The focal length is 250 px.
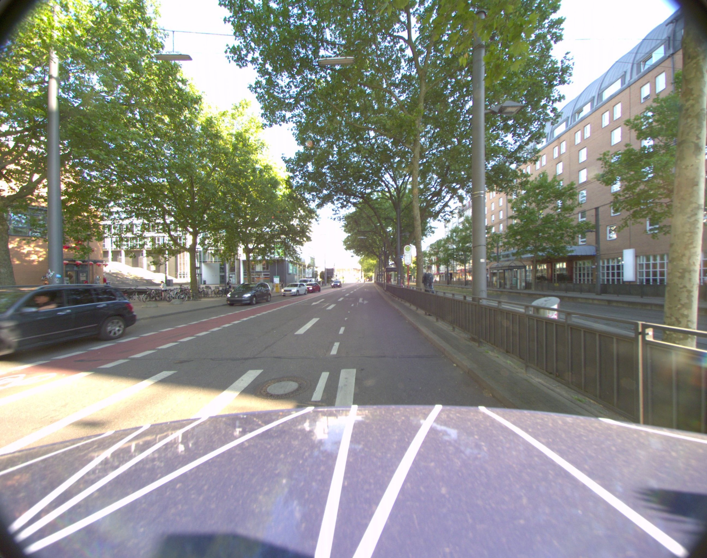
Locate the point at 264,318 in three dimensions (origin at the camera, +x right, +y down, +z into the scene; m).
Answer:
(-4.20, 1.70, 11.55)

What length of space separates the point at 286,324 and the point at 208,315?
644cm

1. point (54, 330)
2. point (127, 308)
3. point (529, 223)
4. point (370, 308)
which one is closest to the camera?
point (54, 330)

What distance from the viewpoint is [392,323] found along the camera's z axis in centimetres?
921

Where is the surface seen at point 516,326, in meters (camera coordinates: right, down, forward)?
(2.35, 0.66, 3.62)

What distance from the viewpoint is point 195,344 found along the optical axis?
7005 millimetres

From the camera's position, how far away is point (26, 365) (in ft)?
18.0

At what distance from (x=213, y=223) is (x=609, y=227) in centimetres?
4300

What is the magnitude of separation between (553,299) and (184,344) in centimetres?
2204

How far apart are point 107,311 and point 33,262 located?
34.6 meters

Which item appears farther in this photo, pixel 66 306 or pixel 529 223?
pixel 529 223

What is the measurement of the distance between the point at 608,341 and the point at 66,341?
10.1 metres

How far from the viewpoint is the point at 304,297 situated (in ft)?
83.7

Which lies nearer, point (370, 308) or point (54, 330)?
point (54, 330)

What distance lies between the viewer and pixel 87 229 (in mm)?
12607

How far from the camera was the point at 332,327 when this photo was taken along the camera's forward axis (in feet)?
28.8

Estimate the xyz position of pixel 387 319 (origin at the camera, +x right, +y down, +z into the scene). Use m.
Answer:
(1.34, 1.54, 10.19)

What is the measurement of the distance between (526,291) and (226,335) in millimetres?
25402

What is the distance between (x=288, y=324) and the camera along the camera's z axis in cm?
977

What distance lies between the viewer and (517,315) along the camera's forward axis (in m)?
3.58

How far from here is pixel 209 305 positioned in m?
17.5

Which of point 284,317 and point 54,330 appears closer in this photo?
point 54,330

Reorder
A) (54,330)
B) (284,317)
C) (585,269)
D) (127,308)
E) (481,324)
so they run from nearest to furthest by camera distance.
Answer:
(481,324), (54,330), (127,308), (284,317), (585,269)
